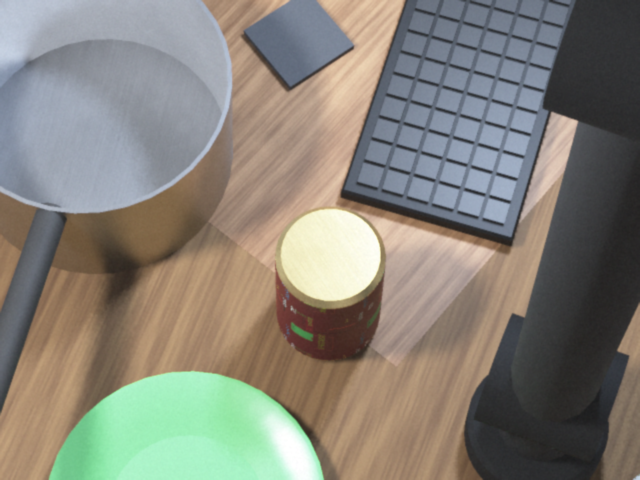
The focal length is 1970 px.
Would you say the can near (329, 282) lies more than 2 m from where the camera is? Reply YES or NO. NO
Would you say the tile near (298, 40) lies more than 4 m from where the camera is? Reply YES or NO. NO
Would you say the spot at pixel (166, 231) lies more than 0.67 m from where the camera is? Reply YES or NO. YES
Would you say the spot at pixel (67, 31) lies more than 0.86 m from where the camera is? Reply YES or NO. YES
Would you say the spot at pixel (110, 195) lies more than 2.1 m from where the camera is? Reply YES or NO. NO
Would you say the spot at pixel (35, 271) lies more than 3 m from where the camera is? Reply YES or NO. NO
